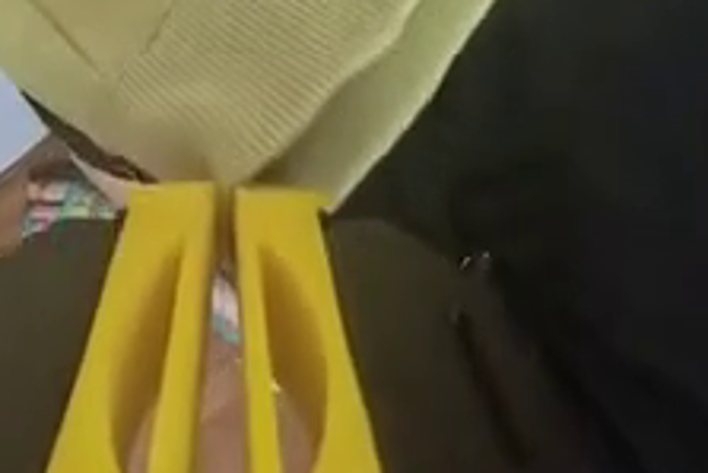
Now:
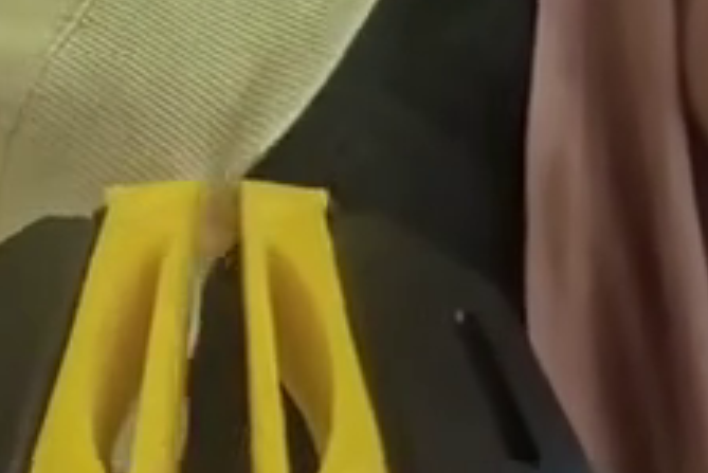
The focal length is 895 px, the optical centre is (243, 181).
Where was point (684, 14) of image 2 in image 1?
out of view
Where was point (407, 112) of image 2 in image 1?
out of view
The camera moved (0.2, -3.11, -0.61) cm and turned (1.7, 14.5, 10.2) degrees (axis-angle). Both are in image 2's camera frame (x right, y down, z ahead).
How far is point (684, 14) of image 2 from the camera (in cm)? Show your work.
Match in image 1: out of view, so can't triangulate
Depth by eye: about 16.7 cm
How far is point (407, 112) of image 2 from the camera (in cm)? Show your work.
Match in image 1: out of view, so can't triangulate
Depth by eye: about 19.6 cm
